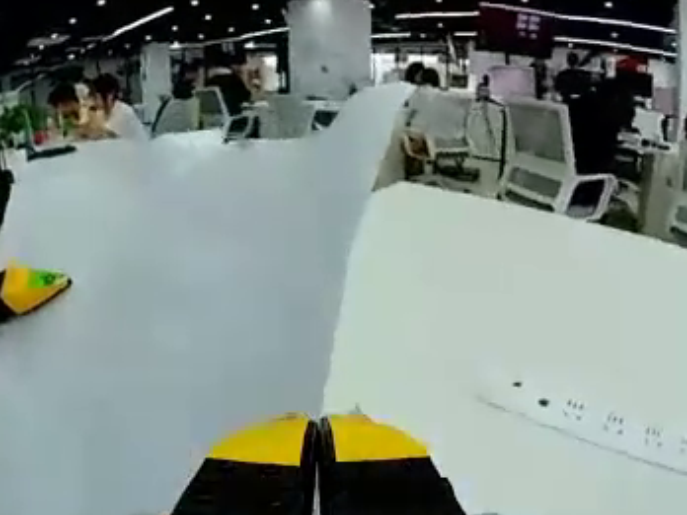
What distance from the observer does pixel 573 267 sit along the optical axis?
577 mm

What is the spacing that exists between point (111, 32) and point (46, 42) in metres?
1.065

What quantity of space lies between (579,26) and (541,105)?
16.550 ft

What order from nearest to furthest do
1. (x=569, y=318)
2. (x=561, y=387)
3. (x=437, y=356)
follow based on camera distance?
(x=561, y=387)
(x=437, y=356)
(x=569, y=318)

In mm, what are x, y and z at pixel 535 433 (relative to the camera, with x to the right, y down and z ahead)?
(159, 146, 294)

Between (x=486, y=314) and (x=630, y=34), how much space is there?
700.4cm

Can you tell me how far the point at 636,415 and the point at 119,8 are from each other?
6.278 meters

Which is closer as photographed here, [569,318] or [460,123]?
[569,318]

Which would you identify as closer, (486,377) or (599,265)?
(486,377)

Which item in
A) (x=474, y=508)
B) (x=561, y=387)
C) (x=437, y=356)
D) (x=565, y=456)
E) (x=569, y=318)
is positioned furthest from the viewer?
(x=569, y=318)

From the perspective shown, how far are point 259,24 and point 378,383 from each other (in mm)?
5528

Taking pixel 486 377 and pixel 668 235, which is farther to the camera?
pixel 668 235

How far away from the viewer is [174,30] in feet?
14.646

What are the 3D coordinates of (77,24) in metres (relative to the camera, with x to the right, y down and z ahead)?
(-3.699, -3.239, 4.265)

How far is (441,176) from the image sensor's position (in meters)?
3.979

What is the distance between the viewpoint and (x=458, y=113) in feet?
11.223

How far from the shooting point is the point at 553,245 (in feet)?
2.166

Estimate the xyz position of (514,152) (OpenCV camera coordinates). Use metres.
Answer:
(0.956, -0.566, 2.122)

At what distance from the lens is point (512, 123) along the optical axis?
2.016m

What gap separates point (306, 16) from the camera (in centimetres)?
485.4

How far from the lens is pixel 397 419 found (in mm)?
322

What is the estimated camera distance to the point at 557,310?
467 millimetres

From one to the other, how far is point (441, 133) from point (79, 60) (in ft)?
15.749
